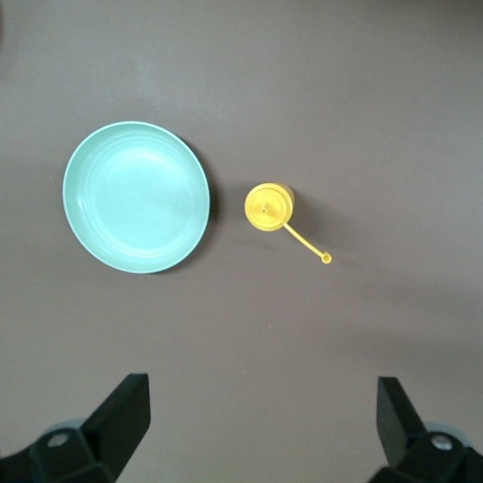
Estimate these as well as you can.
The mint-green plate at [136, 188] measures 19.6cm across.
